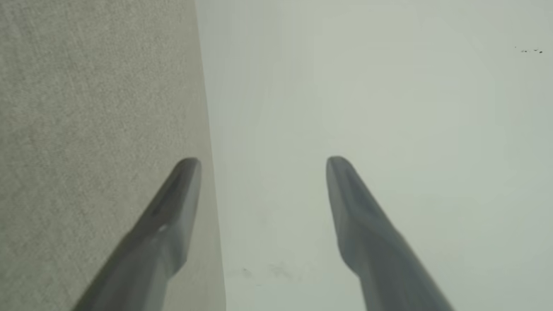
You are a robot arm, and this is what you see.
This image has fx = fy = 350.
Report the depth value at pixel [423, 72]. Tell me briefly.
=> The depth is 60.0 cm.
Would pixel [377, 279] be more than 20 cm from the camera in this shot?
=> no
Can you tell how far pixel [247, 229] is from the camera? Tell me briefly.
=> Maybe 86.5 cm.
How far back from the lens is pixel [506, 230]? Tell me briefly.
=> Looks like 79.1 cm.
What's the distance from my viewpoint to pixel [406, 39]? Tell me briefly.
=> Approximately 56.9 cm.
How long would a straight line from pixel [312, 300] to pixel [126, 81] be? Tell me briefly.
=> It comes to 91.9 cm.
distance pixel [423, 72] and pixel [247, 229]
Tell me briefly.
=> Around 53.6 cm, point to point.
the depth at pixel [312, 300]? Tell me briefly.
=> Maybe 98.8 cm.
